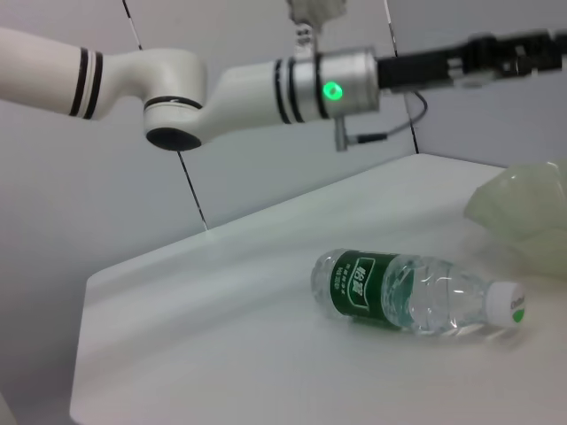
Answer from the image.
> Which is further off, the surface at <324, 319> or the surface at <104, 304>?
Between the surface at <324, 319> and the surface at <104, 304>, the object deeper in the scene is the surface at <104, 304>.
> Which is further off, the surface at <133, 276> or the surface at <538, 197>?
Between the surface at <133, 276> and the surface at <538, 197>, the object deeper in the scene is the surface at <133, 276>.
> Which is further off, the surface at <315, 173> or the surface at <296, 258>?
Between the surface at <315, 173> and the surface at <296, 258>, the object deeper in the scene is the surface at <315, 173>.
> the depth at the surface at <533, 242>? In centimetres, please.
The surface at <533, 242> appears at a camera distance of 43.0 cm.
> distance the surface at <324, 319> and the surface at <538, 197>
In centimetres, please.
The distance from the surface at <324, 319> to the surface at <538, 197> is 25.5 cm.
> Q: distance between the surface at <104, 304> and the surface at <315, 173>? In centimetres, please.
The Euclidean distance from the surface at <104, 304> to the surface at <315, 173> measures 41.7 cm.
